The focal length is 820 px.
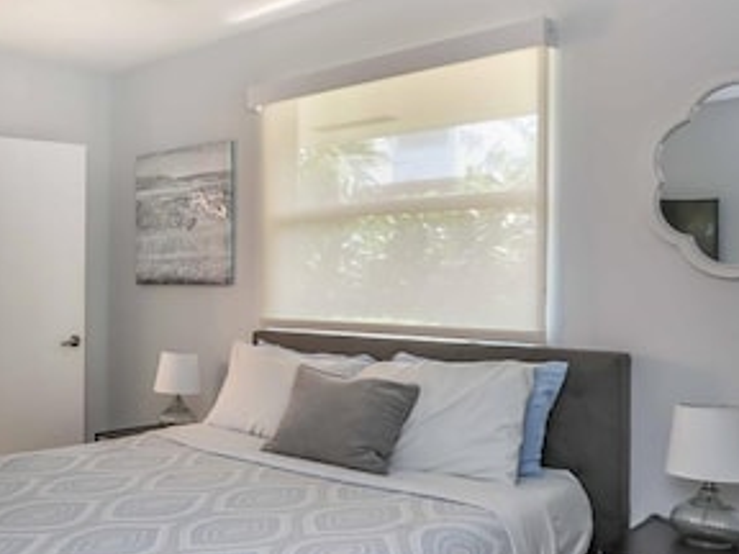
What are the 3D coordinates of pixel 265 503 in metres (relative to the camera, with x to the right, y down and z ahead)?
(-0.30, 0.65, 2.29)

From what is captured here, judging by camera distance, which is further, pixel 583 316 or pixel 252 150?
pixel 252 150

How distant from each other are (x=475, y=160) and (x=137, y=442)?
69.6 inches

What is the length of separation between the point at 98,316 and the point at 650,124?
128 inches

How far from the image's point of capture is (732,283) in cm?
295

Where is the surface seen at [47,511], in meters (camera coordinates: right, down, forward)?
(-0.86, 0.63, 2.04)

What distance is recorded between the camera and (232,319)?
4.31 metres

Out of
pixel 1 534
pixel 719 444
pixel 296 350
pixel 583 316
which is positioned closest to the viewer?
pixel 1 534

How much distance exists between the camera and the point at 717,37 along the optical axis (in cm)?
304

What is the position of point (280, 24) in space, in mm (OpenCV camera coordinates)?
(-455, -1221, 4136)

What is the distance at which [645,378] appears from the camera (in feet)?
10.1

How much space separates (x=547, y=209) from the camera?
3310 millimetres

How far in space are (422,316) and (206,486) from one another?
4.68 feet

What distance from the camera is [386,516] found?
2227 millimetres

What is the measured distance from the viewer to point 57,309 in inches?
178

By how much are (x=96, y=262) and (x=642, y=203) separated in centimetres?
318

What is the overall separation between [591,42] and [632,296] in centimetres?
92

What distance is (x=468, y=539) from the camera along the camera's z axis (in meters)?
2.21

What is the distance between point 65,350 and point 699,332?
10.6 ft

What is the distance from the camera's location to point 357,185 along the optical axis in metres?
3.84

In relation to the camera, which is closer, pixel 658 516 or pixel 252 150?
pixel 658 516

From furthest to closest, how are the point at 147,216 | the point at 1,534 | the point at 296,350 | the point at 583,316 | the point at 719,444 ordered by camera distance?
the point at 147,216 > the point at 296,350 > the point at 583,316 > the point at 719,444 > the point at 1,534

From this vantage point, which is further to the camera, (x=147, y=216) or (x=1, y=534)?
(x=147, y=216)
